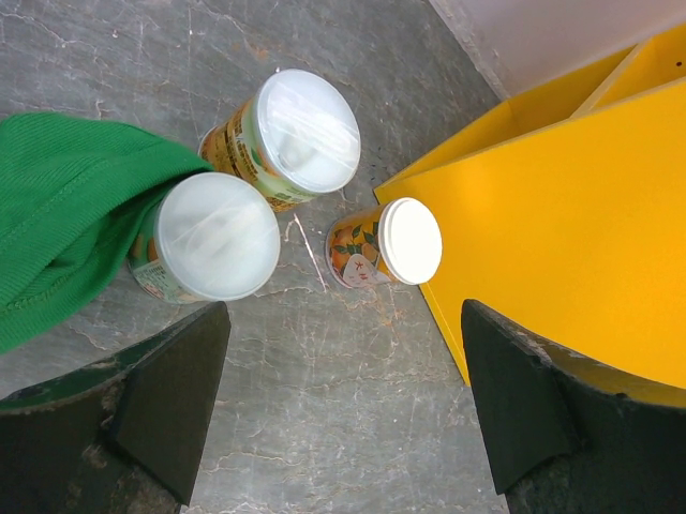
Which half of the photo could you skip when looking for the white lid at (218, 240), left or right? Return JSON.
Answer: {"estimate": "right"}
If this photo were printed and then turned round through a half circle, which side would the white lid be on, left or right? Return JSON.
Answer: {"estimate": "right"}
